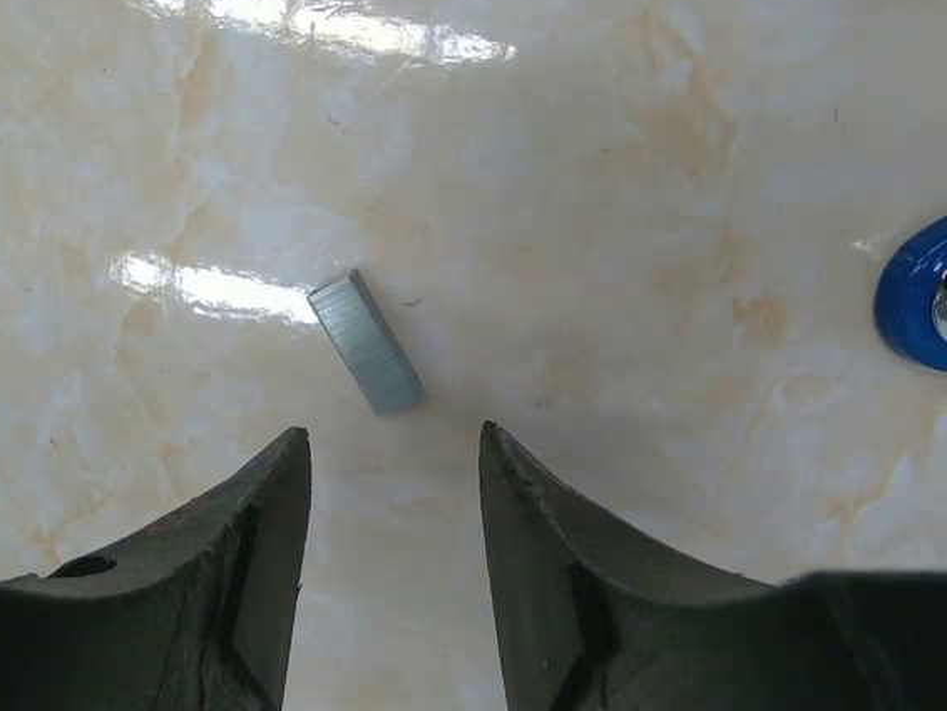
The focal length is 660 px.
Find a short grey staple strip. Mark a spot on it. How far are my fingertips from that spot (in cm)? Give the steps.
Where the fingertips would meet: pixel (395, 444), depth ≈ 14.9 cm
Short grey staple strip: pixel (350, 317), depth ≈ 16.3 cm
Forward = object depth - fingertip depth = 16.3 - 14.9 = 1.4 cm
Right of the fingertips ≈ -1.1 cm
Down from the fingertips ≈ -3.0 cm
Straight-line distance = √(forward² + right² + down²) = √(1.4² + (-1.1)² + (-3.0)²) = 3.5 cm
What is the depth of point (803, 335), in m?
0.159
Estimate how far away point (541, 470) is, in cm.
11.7
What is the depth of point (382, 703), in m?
0.209
